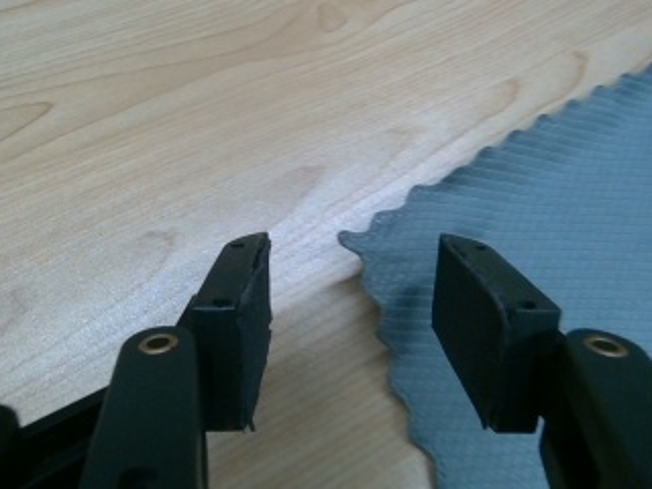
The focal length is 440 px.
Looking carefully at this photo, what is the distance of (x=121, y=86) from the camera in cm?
14.9

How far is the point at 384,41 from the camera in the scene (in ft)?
0.551

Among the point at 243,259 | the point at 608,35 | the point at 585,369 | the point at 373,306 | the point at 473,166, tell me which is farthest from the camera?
the point at 608,35

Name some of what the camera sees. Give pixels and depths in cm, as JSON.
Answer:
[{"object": "cloth", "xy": [591, 204], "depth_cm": 14.8}]

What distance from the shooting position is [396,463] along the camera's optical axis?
112mm

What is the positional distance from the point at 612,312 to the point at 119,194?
0.500 ft

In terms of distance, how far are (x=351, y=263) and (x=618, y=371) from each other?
7.6 cm

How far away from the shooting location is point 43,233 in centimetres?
12.7

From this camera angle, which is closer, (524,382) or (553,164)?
(524,382)

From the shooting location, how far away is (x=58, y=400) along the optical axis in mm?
110

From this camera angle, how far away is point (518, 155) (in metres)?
0.149

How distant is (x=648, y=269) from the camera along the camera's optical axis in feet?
0.459

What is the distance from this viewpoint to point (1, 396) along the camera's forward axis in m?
0.109

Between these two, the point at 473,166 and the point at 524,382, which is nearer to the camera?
the point at 524,382

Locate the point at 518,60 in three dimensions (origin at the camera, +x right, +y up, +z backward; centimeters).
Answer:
(7.3, 7.0, -17.0)

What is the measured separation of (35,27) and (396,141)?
0.449ft

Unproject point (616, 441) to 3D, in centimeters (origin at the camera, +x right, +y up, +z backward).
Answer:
(3.3, -2.3, -5.2)

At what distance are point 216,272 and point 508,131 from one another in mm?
121
